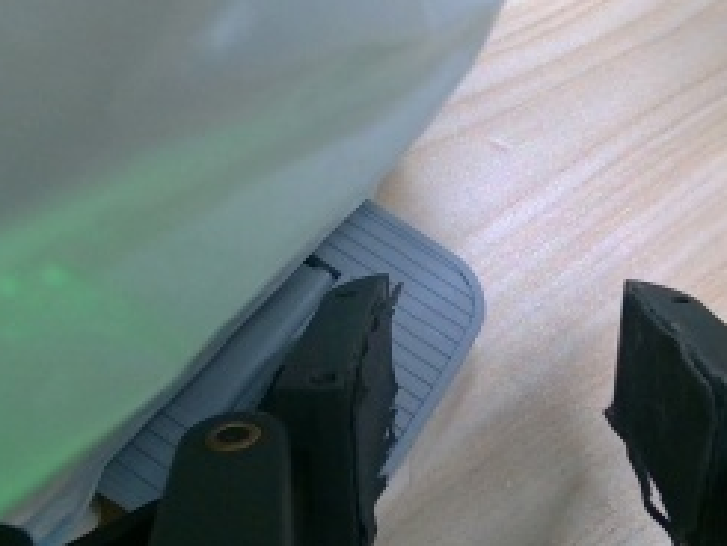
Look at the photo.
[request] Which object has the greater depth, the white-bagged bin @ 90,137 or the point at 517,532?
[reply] the white-bagged bin @ 90,137
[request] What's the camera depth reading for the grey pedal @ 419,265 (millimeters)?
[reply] 133 mm
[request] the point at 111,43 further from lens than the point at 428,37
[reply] no
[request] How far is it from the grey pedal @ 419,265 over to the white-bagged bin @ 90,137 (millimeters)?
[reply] 71 mm
